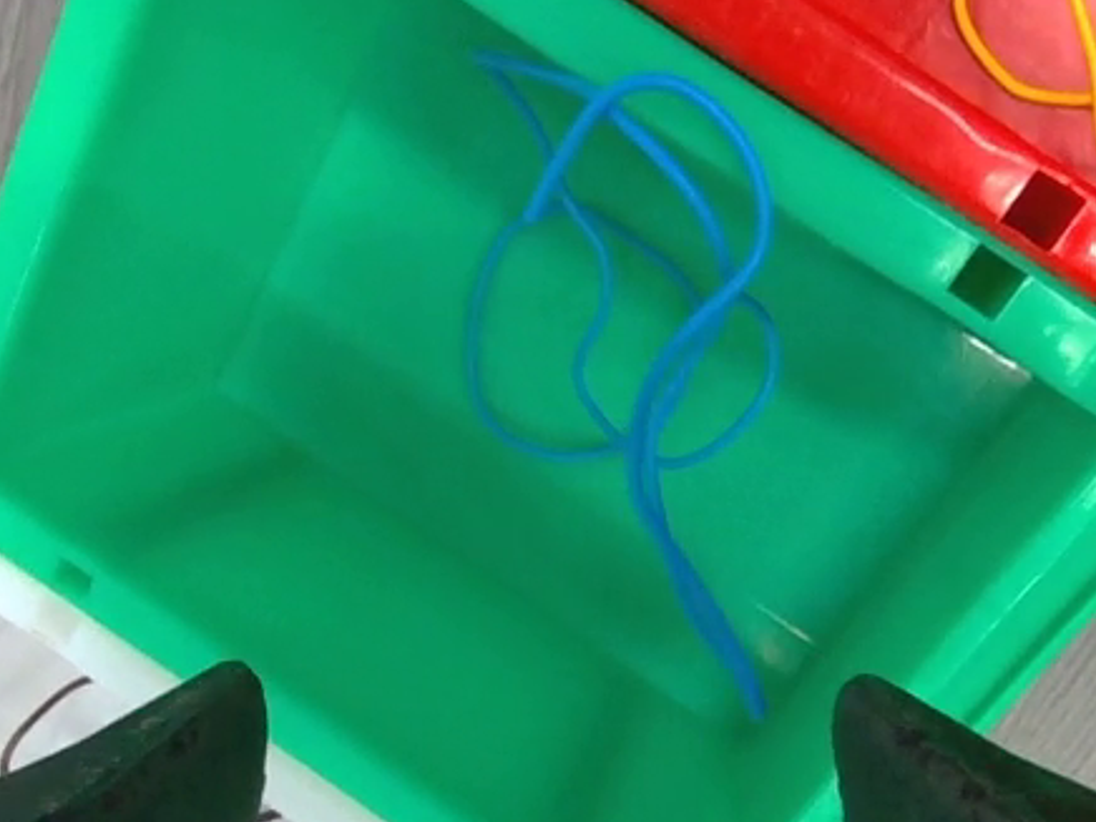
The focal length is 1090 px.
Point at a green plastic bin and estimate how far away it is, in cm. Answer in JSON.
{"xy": [197, 433], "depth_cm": 22.1}
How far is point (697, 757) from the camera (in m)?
0.23
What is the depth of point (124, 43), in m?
0.15
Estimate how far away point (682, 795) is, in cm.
21.1
